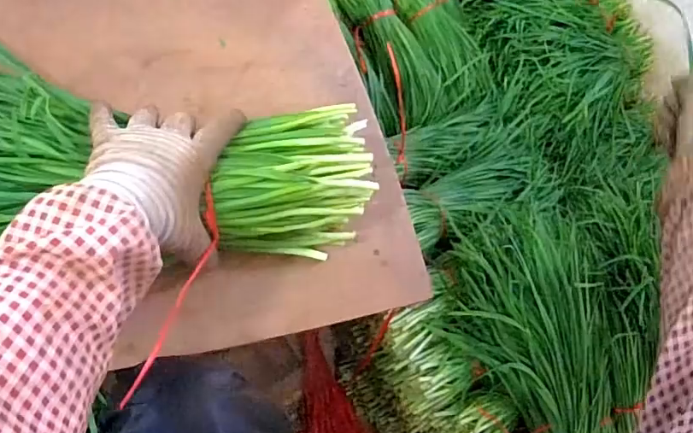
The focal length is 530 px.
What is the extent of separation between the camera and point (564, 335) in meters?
0.740

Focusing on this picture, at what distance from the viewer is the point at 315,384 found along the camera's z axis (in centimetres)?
81.6

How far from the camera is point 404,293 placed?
0.506 m

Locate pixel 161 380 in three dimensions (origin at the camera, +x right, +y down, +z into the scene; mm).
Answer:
(-136, 125, 366)

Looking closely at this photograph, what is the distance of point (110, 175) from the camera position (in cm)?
31.8

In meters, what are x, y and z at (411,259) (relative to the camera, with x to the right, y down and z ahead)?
(0.065, 0.042, 0.519)

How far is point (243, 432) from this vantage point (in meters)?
0.361

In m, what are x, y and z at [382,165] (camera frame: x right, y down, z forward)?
(0.038, -0.053, 0.545)

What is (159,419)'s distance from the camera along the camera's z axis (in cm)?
34.7

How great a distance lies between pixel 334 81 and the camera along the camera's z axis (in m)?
0.561

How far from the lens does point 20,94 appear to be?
380mm

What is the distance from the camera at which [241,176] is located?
393mm
